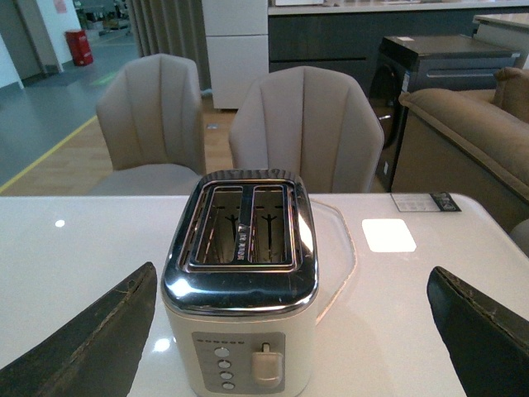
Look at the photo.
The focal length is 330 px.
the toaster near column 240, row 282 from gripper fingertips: 8.0 in
